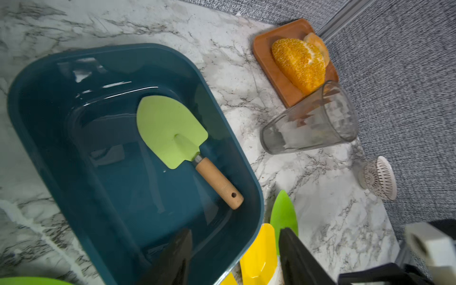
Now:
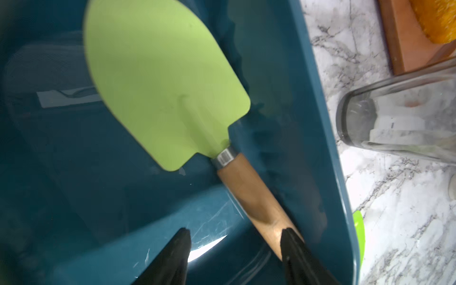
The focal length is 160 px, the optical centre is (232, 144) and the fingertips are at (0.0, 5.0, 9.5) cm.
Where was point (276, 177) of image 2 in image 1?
[225, 168]
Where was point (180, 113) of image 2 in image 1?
[176, 141]
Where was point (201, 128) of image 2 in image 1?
[186, 147]
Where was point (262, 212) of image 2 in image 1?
[219, 181]
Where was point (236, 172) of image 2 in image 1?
[204, 165]
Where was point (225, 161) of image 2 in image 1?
[198, 160]
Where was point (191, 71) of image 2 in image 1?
[180, 123]
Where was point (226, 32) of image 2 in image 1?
[194, 107]
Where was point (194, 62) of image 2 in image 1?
[181, 120]
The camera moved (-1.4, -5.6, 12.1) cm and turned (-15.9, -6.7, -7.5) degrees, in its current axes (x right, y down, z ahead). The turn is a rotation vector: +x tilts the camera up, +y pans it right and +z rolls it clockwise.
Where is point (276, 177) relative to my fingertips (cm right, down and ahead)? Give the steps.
In image 1: (225, 168)
Lens distortion: small
With the camera's turn undone = (225, 168) rotated by (15.9, 6.7, 7.5) degrees = (244, 124)
Disparity in y = 124 - 177 = -53 px
Pixels from centre = 124 - 144 = -20 px
Depth = (focal length * move down - pixels from centre * move ahead) / disparity = (160 * (-5.6) - (-20) * 12.1) / (-53) = (-896 - (-242)) / (-53) = -654 / (-53) = 12.3 cm
Right of the camera ~ 3.3 cm
Down from the camera ~ 2.3 cm
From the fingertips = (right, down, depth) - fingertips = (3.3, 2.3, 12.3) - (0.0, 5.0, 9.5) = (3.3, -2.7, 2.8) cm
Between the fingers? no
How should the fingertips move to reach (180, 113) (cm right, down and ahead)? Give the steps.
In image 1: (176, 141)
Lens distortion: small, but non-square pixels can throw off triangulation
Estimated depth ~ 9.8 cm
Right of the camera = (x - centre x) * depth / focal length = (180 - 232) * 9.8 / 160 = -3.2 cm
Down from the camera = (y - centre y) * depth / focal length = (113 - 144) * 9.8 / 160 = -1.9 cm
From the fingertips = (right, down, depth) - fingertips = (-3.2, -1.9, 9.8) - (0.0, 5.0, 9.5) = (-3.2, -6.9, 0.3) cm
Between the fingers? no
